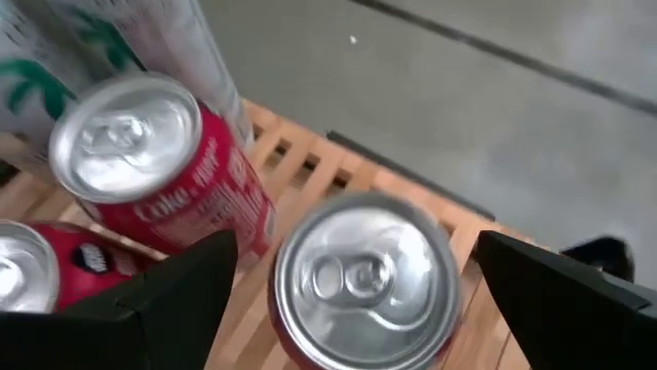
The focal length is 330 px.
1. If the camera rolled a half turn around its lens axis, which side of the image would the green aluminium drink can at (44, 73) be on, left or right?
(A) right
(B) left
A
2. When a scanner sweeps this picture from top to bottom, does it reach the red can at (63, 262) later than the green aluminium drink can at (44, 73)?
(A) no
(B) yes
B
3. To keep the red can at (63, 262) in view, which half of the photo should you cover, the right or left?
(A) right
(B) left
A
